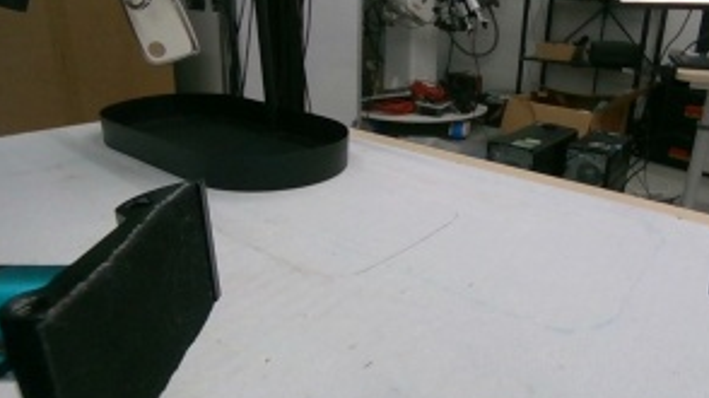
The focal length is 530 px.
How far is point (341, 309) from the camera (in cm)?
26.8
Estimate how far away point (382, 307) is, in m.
0.273
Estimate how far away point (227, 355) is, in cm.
23.2
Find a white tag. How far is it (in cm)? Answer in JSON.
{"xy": [160, 25], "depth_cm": 38.7}
